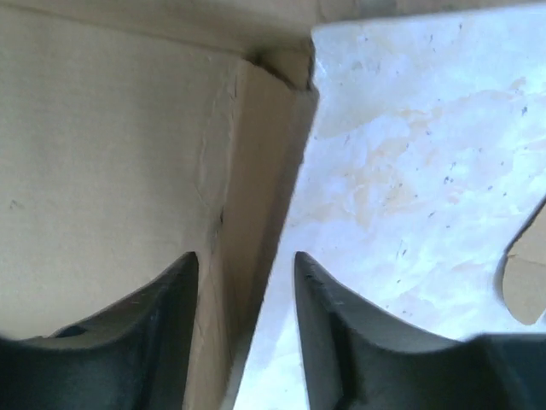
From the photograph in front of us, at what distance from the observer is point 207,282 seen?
170mm

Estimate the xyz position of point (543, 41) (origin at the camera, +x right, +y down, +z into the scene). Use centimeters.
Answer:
(10.6, -6.4, 14.8)

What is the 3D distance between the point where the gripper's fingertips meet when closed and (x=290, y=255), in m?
0.03

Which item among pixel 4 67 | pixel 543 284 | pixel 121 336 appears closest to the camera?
pixel 121 336

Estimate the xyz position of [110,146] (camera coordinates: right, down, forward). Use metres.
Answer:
(-0.061, -0.022, 0.134)

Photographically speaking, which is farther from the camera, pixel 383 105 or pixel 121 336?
pixel 383 105

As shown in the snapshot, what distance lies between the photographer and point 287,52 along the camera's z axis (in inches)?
4.76

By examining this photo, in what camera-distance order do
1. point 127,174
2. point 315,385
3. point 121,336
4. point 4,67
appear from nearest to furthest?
point 121,336 → point 315,385 → point 4,67 → point 127,174

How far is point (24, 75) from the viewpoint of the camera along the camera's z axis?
0.386 feet

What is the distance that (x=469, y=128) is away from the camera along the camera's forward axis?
0.16 meters

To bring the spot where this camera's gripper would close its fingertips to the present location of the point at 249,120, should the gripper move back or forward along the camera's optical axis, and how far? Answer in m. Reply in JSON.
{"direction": "back", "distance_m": 0.019}

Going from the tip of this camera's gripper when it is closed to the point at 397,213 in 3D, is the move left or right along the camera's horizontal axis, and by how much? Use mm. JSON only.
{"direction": "right", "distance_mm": 69}

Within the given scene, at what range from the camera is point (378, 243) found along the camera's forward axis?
18.2 centimetres

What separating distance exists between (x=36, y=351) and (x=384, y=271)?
6.91 inches

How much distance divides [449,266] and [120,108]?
177 millimetres

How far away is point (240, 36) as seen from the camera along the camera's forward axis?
124 mm

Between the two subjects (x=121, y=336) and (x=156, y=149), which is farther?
(x=156, y=149)

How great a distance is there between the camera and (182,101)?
0.432 feet

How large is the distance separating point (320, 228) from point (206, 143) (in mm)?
66

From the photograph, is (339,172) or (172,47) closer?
(172,47)

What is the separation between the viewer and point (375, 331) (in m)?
0.07

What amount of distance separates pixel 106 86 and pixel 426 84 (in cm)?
12.0

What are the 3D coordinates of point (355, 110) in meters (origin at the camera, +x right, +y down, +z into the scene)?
(0.032, -0.037, 0.146)

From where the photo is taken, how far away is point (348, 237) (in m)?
0.18

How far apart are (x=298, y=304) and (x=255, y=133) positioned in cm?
5.9

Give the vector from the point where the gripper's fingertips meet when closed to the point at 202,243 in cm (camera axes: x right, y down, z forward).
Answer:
(-2.0, -0.4, 1.4)

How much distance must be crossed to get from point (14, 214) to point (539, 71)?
218mm
